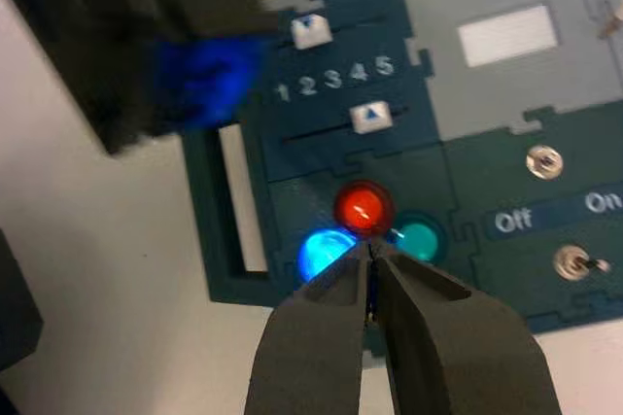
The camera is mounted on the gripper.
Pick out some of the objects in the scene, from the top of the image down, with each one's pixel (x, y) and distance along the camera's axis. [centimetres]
red button: [361, 207], 21.5 cm
green button: [419, 240], 21.1 cm
blue button: [323, 247], 21.9 cm

